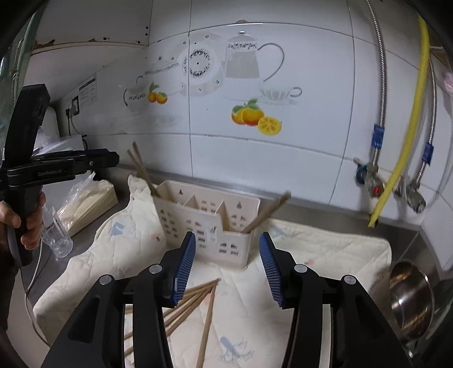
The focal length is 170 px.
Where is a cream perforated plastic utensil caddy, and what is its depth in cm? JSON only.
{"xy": [214, 215], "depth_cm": 26.1}
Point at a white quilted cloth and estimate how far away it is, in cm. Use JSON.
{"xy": [249, 332], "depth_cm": 21.5}
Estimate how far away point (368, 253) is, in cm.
29.0
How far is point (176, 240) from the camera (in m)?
0.347
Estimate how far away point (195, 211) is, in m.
0.270
